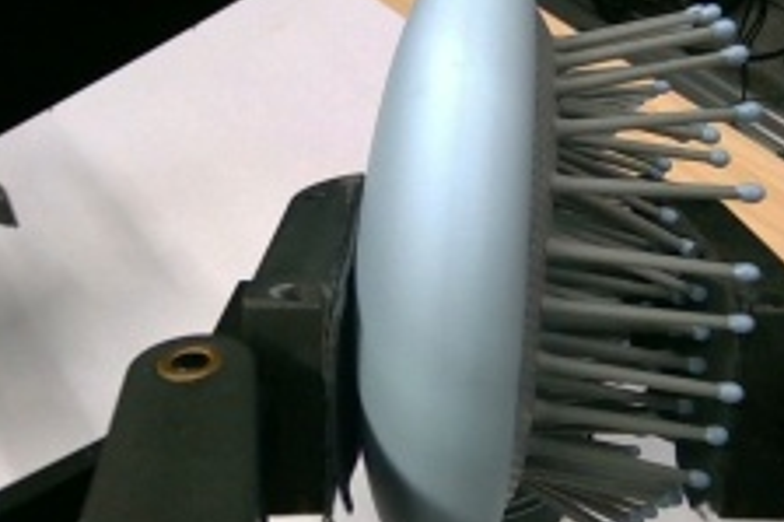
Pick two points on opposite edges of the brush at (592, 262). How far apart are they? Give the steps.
Real span ≈ 4.0 cm
Edge pixels: (359, 253), (758, 270)
Apparent span = √((758 - 359)² + (270 - 253)²) = 399 px
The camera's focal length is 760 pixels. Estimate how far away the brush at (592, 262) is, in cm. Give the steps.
Distance = focal length · real span / apparent span = 760 · 4.0 / 399 = 7.6 cm
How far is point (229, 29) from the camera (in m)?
0.60
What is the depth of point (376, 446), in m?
0.07
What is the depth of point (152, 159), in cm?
52.5
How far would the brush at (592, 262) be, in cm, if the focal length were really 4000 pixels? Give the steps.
Distance = focal length · real span / apparent span = 4000 · 4.0 / 399 = 40.1 cm
